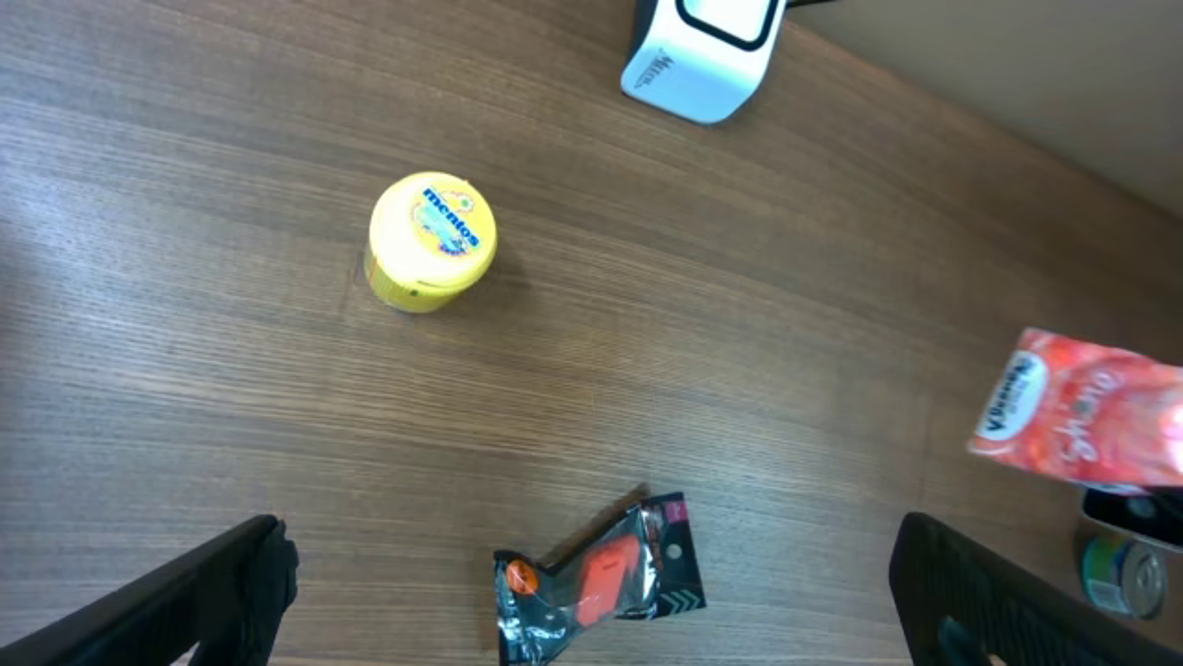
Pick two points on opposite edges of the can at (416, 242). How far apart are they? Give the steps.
True size ≈ 5.7 cm
Endpoints: (368, 242), (496, 242)
Size in the image = 496 − 368 = 128 px
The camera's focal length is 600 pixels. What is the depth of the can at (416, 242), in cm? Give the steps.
Depth = focal length × true size / size in the image = 600 × 5.7 / 128 = 26.7 cm
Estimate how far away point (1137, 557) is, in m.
0.572
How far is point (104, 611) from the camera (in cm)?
6.5
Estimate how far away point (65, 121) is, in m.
0.298
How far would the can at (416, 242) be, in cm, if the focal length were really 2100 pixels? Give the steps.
Depth = focal length × true size / size in the image = 2100 × 5.7 / 128 = 93.5 cm
